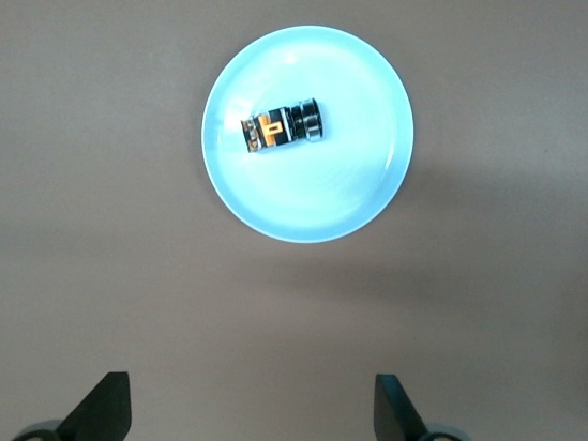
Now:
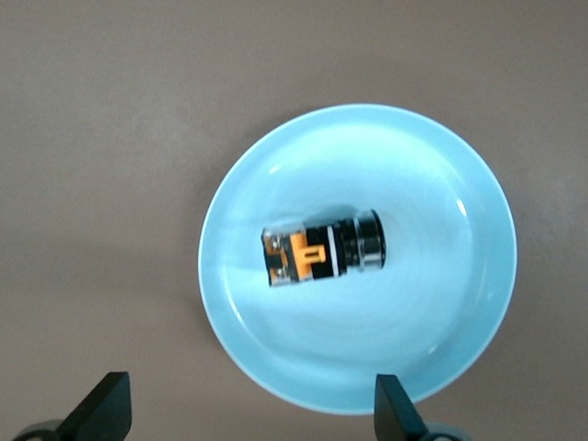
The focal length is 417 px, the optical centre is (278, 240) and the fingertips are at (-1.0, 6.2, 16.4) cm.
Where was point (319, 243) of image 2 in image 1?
[277, 120]
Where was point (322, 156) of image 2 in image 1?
[278, 66]
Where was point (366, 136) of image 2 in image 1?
[306, 48]
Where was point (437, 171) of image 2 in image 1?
[356, 69]
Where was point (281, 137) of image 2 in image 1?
[248, 55]
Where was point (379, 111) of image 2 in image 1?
[313, 30]
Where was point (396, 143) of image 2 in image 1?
[327, 52]
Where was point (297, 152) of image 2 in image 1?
[261, 65]
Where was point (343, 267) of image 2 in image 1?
[294, 135]
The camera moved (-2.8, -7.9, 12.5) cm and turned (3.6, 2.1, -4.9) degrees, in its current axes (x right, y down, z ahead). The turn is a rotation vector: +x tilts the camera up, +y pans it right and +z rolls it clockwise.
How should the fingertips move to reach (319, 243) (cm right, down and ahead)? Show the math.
Same point in image 1: (277, 120)
Lens distortion: small
With the camera's turn undone = (277, 120) rotated by (-3.6, -2.1, 4.9) degrees = (271, 148)
Parallax in y = 148 - 243 = -95 px
Pixels from centre = 148 - 240 = -92 px
Depth = (focal length · move down - pixels from centre · move ahead) / parallax = (417 · (-7.9) - (-92) · 12.5) / (-95) = (-3294.3 - (-1150)) / (-95) = -2144.3 / (-95) = 22.6 cm
Right of the camera = (x - centre x) · depth / focal length = (319 - 278) · 22.6 / 417 = 2.2 cm
Down from the camera = (y - centre y) · depth / focal length = (243 - 240) · 22.6 / 417 = 0.2 cm
Offset = (right, down, depth) - fingertips = (2.2, 0.2, 22.6) - (-1.0, 6.2, 16.4) = (3.2, -6.0, 6.2) cm
Between the fingers? no
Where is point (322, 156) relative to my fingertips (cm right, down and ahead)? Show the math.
Same point in image 1: (278, 66)
Lens distortion: small
With the camera's turn undone = (278, 66) rotated by (-3.6, -2.1, 4.9) degrees = (276, 96)
Parallax in y = 96 - 156 = -60 px
Pixels from centre = 96 - 240 = -144 px
Depth = (focal length · move down - pixels from centre · move ahead) / parallax = (417 · (-7.9) - (-144) · 12.5) / (-60) = (-3294.3 - (-1800)) / (-60) = -1494.3 / (-60) = 24.9 cm
Right of the camera = (x - centre x) · depth / focal length = (322 - 278) · 24.9 / 417 = 2.6 cm
Down from the camera = (y - centre y) · depth / focal length = (156 - 240) · 24.9 / 417 = -5.0 cm
Offset = (right, down, depth) - fingertips = (2.6, -5.0, 24.9) - (-1.0, 6.2, 16.4) = (3.6, -11.2, 8.5) cm
Between the fingers? no
